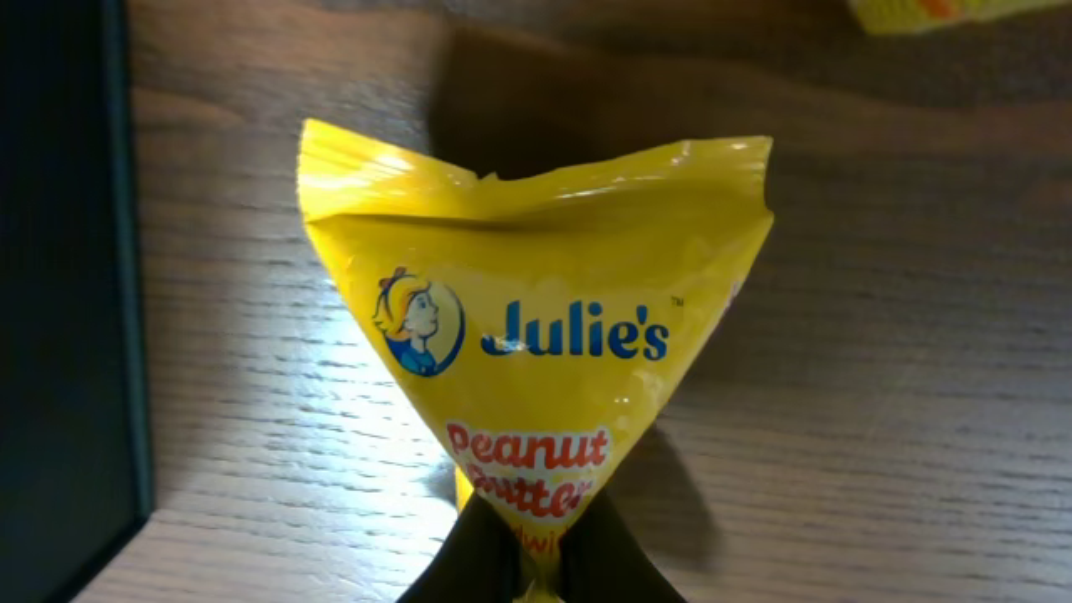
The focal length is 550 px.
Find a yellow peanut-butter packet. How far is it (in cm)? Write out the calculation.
Location: (538, 290)
Endpoints: (522, 545), (535, 175)
Apparent span = √((535 - 522)² + (545 - 175)²) = 370 px
True span ≈ 5.3 cm
Distance from the camera = focal length × true span / apparent span = 550 × 5.3 / 370 = 7.9 cm
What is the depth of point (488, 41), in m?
0.090
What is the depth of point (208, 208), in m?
0.102
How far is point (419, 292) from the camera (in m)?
0.074
